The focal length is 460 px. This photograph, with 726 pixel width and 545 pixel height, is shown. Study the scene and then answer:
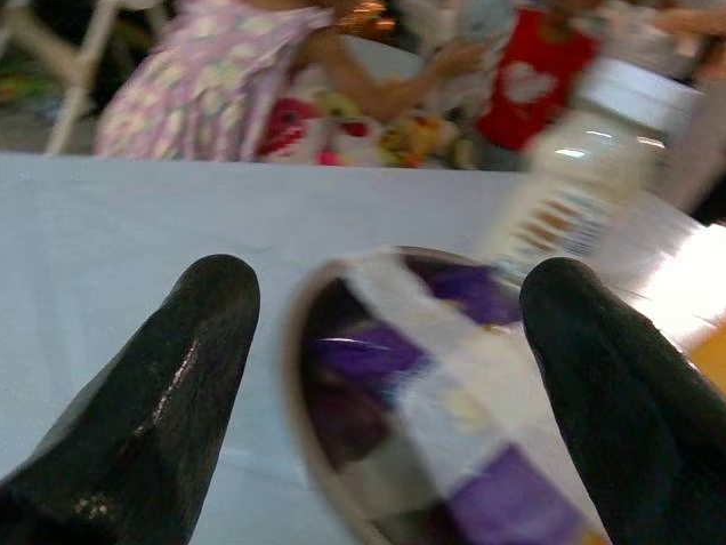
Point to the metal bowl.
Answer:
(329, 419)

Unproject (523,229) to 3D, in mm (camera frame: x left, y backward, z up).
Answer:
(-71, -204, 19)

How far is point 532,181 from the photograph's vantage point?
0.20 metres

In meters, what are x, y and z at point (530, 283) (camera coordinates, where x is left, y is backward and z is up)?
(-0.036, -0.100, -0.002)

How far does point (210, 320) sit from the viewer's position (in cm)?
7.5

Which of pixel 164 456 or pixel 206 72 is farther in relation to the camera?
pixel 206 72

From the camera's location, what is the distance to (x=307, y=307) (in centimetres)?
17.4

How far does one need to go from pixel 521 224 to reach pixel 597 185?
1.43 inches

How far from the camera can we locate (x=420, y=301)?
0.18 m

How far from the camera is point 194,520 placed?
7.3 cm

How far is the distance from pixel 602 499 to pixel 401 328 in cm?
9.8

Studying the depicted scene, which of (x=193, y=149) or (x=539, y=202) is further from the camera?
(x=193, y=149)

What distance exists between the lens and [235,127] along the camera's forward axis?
0.72 meters

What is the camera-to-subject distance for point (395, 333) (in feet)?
0.55

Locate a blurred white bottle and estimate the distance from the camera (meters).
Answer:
(593,168), 0.177 meters

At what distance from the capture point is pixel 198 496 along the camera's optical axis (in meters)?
0.07

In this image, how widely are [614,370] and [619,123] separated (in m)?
0.14

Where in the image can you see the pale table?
(135, 214)

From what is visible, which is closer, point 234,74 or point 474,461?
point 474,461

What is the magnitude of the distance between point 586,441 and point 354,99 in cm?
86.8
